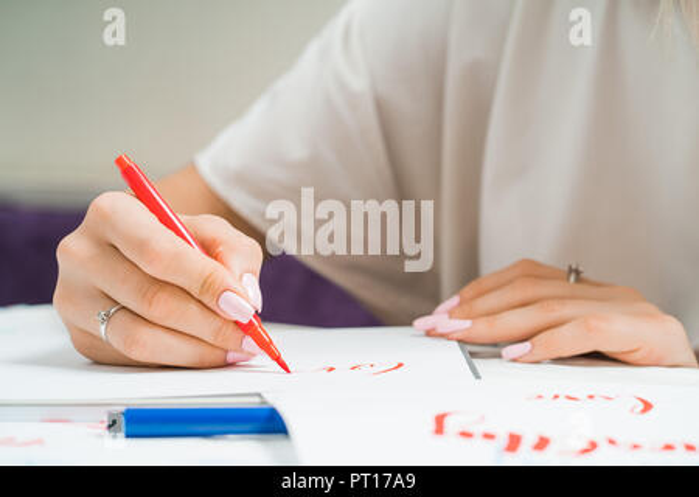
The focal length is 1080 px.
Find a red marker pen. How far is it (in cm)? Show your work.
Location: (187, 236)
Endpoints: (120, 156), (289, 371)
Apparent size = sqrt((289 - 120)^2 + (371 - 156)^2) = 273 px
True size ≈ 13.0 cm
Depth = focal length * true size / apparent size = 1080 * 13.0 / 273 = 51.4 cm
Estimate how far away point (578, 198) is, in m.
0.684
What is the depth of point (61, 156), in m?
0.717
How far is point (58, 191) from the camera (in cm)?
74.8
